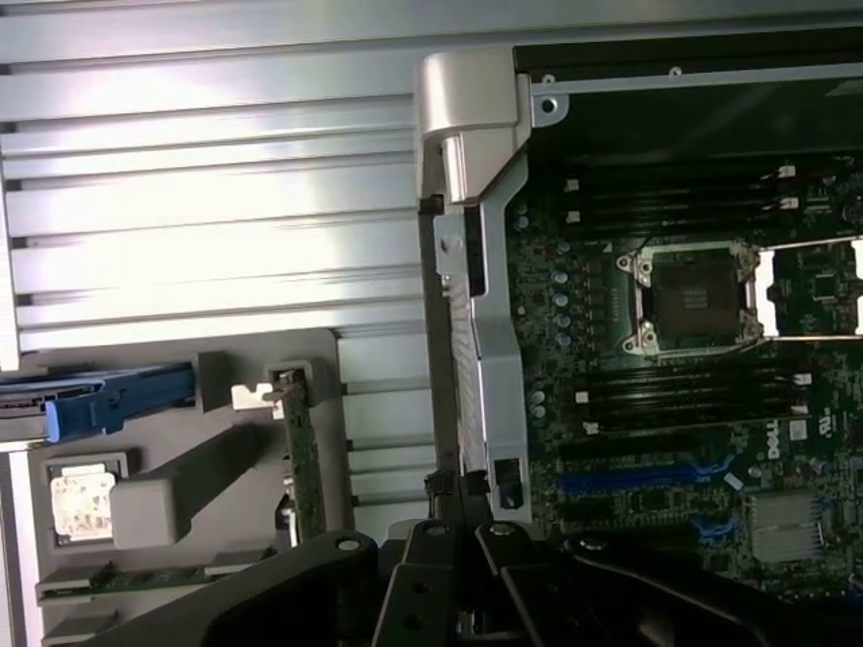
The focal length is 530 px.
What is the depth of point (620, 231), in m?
0.352
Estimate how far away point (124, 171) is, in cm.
36.8
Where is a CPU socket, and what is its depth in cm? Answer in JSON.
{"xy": [693, 290], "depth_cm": 35.4}
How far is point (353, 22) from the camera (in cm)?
36.5
